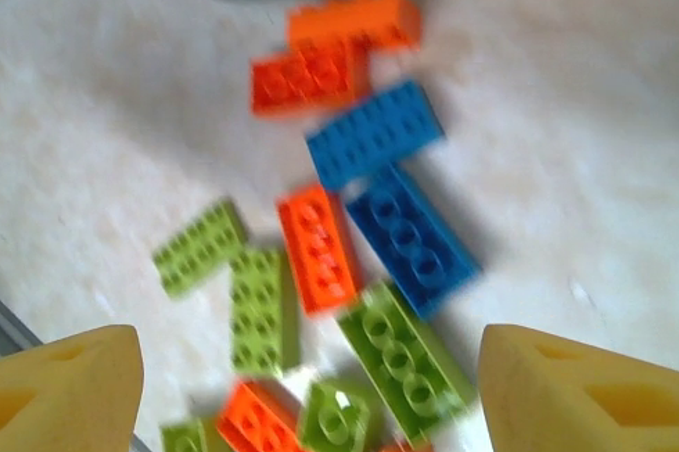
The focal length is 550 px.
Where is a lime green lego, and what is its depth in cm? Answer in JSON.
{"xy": [212, 240], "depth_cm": 31.9}
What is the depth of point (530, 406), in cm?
7.4
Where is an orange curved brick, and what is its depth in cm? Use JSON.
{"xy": [311, 215], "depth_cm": 29.1}
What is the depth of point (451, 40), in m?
0.274
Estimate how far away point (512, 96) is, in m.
0.254
